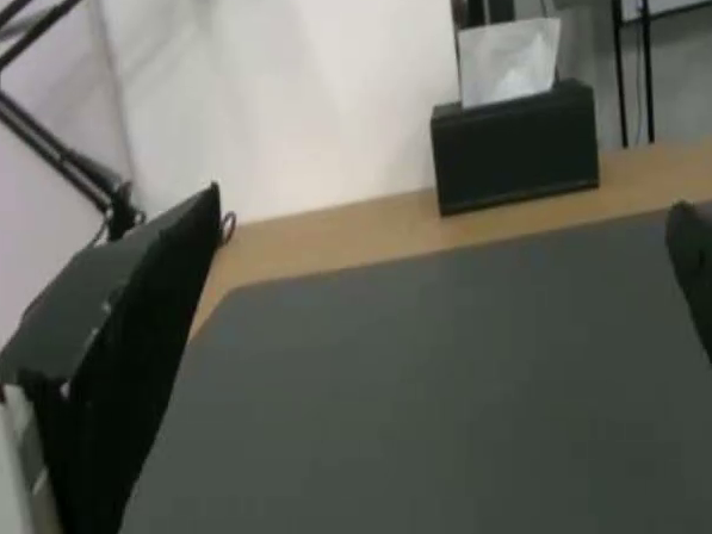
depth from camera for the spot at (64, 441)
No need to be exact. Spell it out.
Three inches.
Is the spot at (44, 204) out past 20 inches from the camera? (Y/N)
Y.
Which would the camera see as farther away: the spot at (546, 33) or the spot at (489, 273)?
The spot at (546, 33).
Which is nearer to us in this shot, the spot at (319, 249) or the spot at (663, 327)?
The spot at (663, 327).
